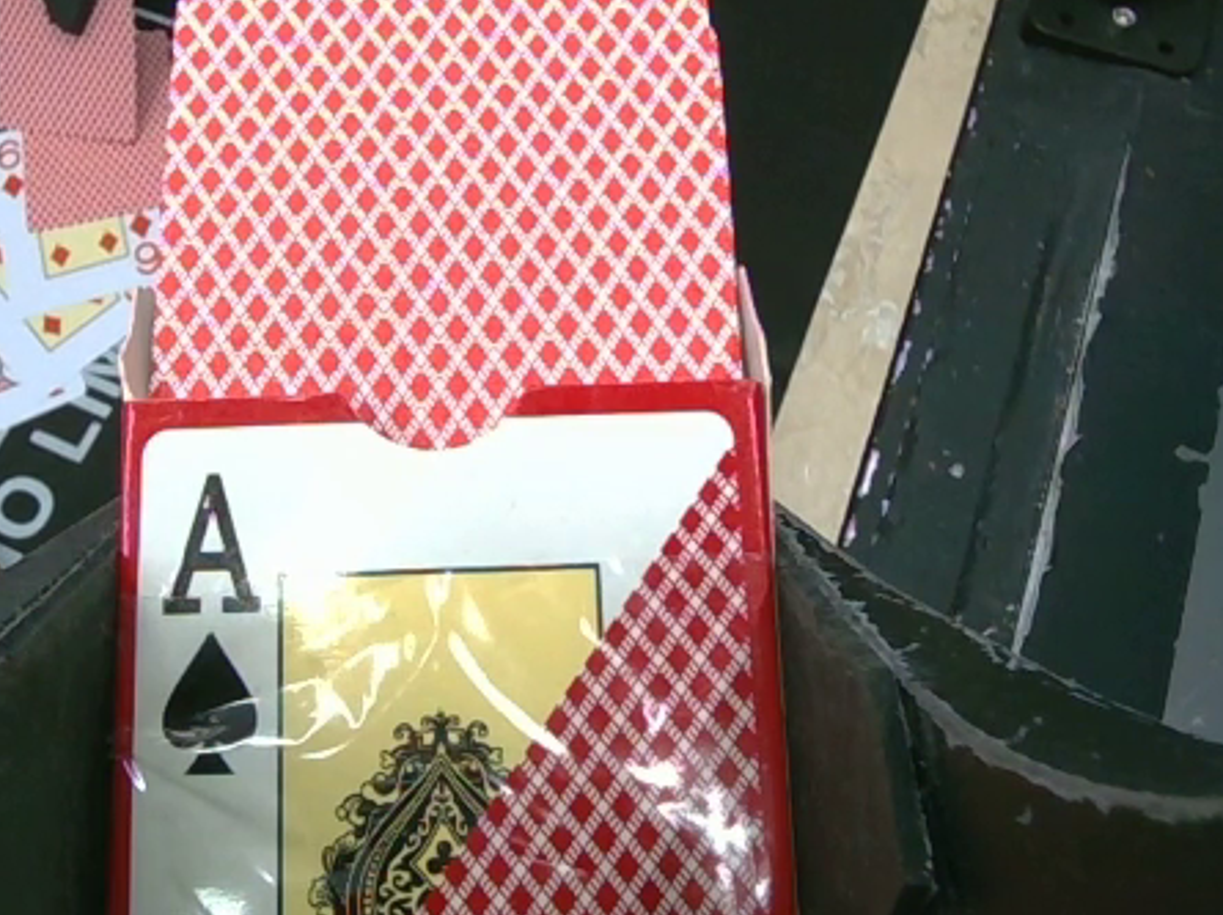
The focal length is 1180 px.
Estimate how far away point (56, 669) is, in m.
0.097
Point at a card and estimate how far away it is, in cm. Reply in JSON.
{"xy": [383, 592], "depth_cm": 11.1}
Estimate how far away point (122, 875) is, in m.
0.107
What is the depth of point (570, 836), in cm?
10.5
